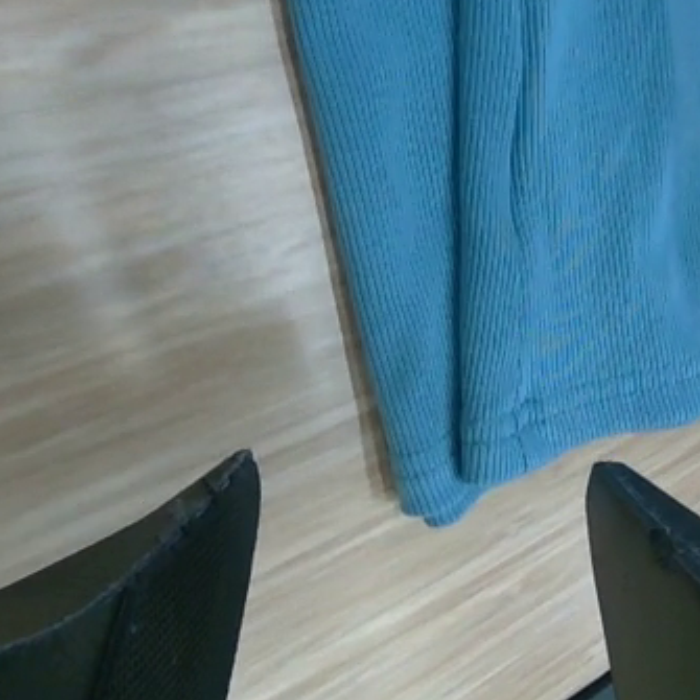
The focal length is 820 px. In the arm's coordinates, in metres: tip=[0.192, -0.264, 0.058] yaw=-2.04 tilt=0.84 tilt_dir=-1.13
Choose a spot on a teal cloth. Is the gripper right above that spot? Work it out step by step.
Teal cloth: pixel (525, 36)
Going straight down, the gripper lands at: (310, 411)
Gap right in the picture ≈ 0.046 m
Gap up in the picture ≈ 0.083 m
Picture right, in the arm's axes = (cos(yaw), sin(yaw)) = (cos(-2.04), sin(-2.04)) = (-0.452, -0.892)
Picture up, in the arm's axes = (-sin(yaw), cos(yaw)) = (0.892, -0.452)
Move = gap right × picture right + gap up × picture up = 0.046 × (-0.452, -0.892) + 0.083 × (0.892, -0.452) = (0.053, -0.079) m
Target = tip + move = (0.192, -0.264) + (0.053, -0.079) = (0.245, -0.343) m
Length of the move = √(0.053² + (-0.079)²) = 0.095 m
Lined up (within 0.02 m)? 0.095 ≥ 0.02, so no
